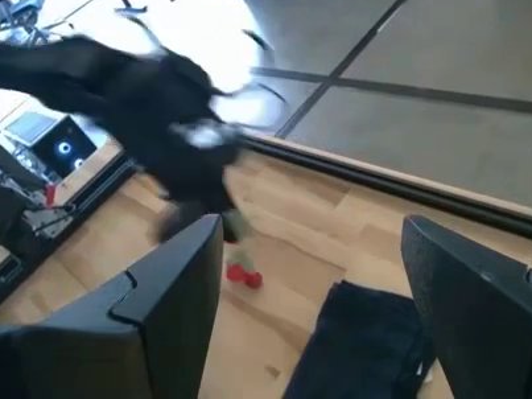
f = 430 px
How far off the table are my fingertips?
39.6 centimetres

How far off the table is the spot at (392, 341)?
1.7 centimetres

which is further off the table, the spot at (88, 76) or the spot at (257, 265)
the spot at (88, 76)

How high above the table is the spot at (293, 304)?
0.0 centimetres

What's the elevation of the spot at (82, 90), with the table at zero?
32.3 centimetres

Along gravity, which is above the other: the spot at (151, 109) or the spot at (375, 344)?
the spot at (151, 109)

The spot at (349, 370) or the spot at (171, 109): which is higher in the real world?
the spot at (171, 109)

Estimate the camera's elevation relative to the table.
48.4 centimetres

